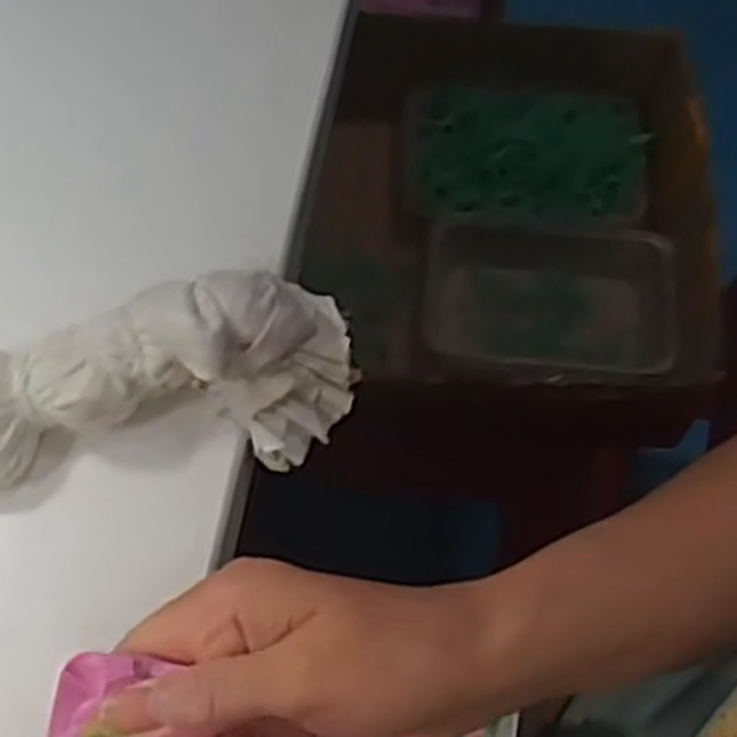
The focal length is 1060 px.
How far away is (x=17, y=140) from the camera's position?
0.74m

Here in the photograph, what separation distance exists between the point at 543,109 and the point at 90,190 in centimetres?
32.7

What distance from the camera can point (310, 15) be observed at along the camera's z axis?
727 mm

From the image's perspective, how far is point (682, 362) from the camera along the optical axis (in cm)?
66.0

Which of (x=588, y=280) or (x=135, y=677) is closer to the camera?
(x=135, y=677)

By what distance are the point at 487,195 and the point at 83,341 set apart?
428 mm

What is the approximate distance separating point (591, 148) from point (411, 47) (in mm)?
141

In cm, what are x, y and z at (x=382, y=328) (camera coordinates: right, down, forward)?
(1.0, -2.5, 72.2)

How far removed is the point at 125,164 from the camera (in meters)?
0.78

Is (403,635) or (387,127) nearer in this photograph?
(403,635)

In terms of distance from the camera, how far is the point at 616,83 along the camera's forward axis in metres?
0.77

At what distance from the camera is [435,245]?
0.74 m

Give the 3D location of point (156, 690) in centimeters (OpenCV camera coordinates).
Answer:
(-5.9, 8.9, 28.4)

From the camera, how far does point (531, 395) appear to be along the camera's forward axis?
62.3 centimetres

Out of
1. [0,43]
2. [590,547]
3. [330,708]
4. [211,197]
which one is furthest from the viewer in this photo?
[211,197]

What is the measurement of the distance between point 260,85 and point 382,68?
0.09 m

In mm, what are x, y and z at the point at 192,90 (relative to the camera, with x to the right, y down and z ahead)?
(-120, -187, 757)

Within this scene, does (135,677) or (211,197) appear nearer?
(135,677)

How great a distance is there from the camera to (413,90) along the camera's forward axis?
763 millimetres

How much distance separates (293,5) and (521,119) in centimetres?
17.3

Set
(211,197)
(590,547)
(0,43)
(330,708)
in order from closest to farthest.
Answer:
1. (330,708)
2. (590,547)
3. (0,43)
4. (211,197)

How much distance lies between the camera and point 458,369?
0.64 meters

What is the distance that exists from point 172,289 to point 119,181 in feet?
1.45
